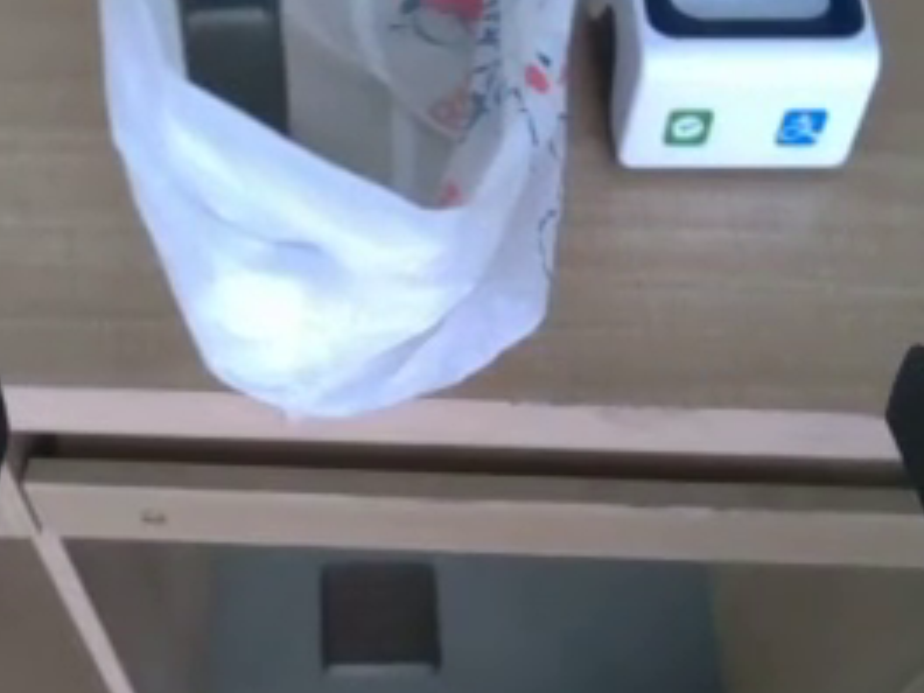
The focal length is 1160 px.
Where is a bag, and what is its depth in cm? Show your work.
Position in the image: (355, 232)
Edges: (110, 105), (565, 105)
Apparent size = 565 - 110 = 455 px
True size ≈ 13.9 cm
Depth = focal length × true size / apparent size = 1160 × 13.9 / 455 = 35.4 cm
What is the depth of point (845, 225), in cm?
46.3
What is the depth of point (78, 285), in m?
0.444
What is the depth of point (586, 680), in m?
1.115
